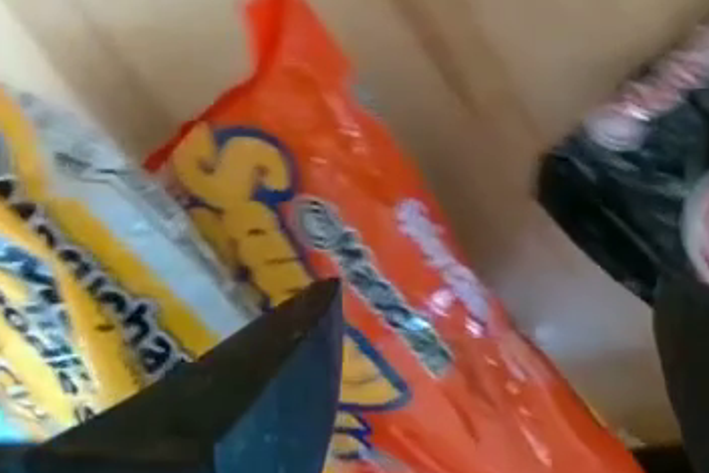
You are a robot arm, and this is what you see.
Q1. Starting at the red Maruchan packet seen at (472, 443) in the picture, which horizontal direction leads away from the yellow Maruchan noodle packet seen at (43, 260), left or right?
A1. right

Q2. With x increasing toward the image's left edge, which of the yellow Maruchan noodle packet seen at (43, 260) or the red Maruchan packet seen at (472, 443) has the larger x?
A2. the yellow Maruchan noodle packet

